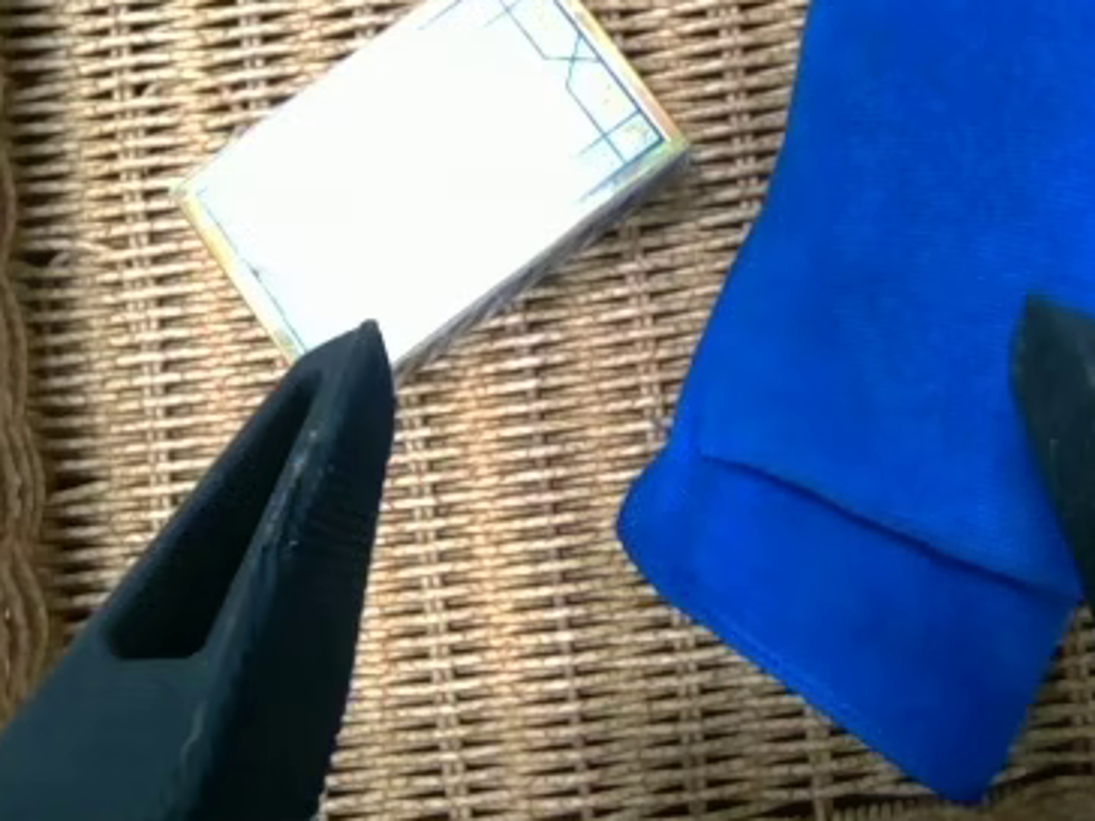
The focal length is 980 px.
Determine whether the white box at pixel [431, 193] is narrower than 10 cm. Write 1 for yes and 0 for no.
1
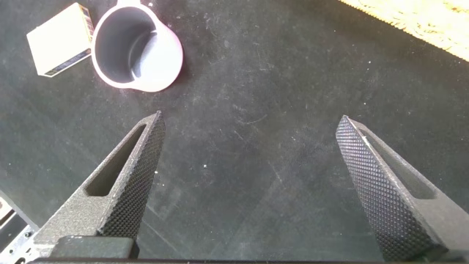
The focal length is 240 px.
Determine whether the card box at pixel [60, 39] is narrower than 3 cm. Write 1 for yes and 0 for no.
0
